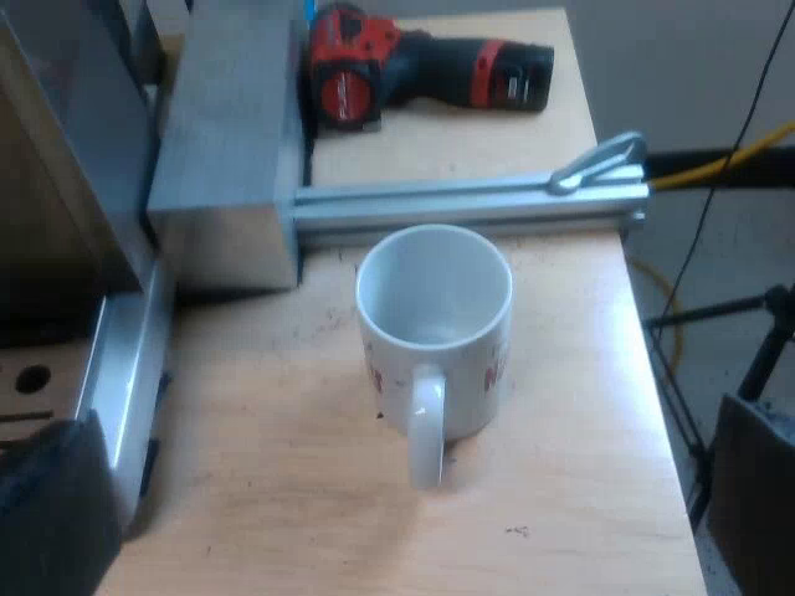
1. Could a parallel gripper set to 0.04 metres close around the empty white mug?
nope
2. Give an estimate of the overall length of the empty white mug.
Measured along its longest side, the empty white mug is about 0.125 metres.
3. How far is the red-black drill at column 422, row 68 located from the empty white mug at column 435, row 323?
A string stretched from the red-black drill to the empty white mug would measure 0.246 metres.
